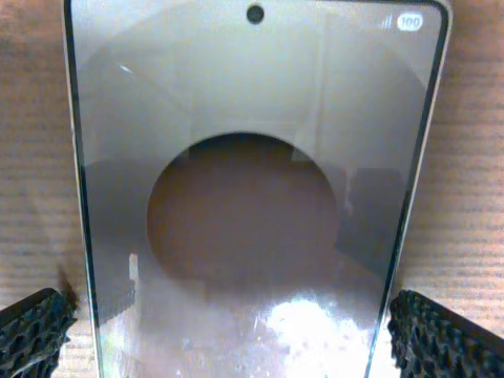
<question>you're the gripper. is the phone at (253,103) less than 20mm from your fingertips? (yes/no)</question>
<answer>no</answer>
